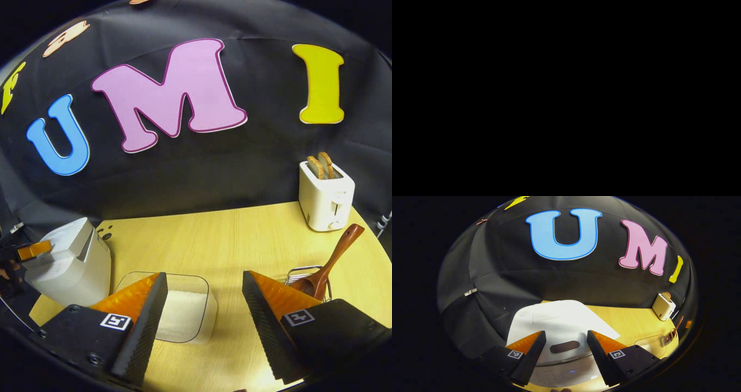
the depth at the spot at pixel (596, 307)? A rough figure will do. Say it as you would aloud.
twenty-three inches
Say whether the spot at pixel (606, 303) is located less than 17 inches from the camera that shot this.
no
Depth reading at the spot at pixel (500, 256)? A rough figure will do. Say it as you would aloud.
fourteen inches
